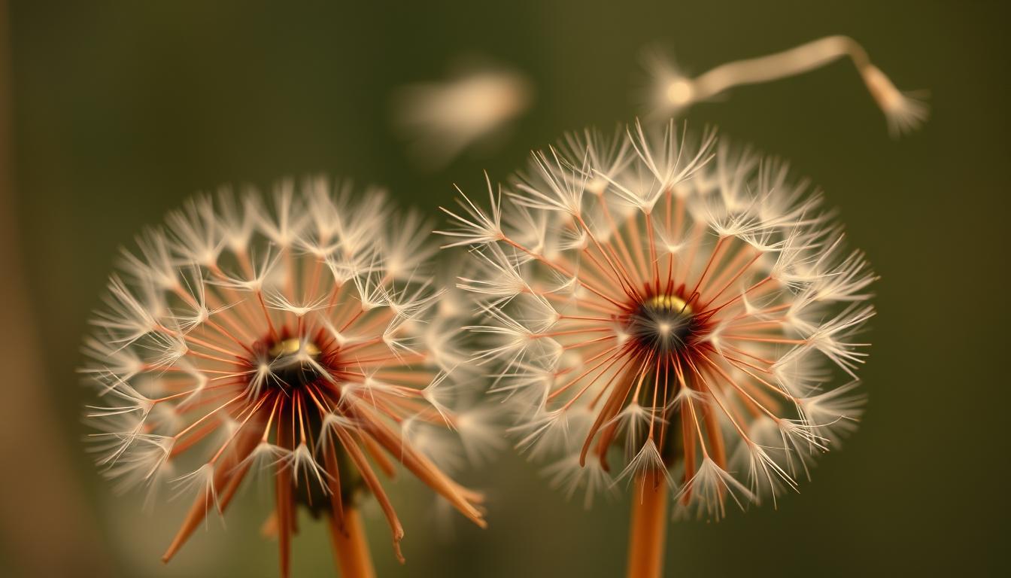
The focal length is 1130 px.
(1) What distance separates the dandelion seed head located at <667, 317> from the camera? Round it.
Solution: 9 cm
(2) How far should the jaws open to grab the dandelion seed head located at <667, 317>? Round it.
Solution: 4 cm
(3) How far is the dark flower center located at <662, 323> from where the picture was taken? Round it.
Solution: 9 cm
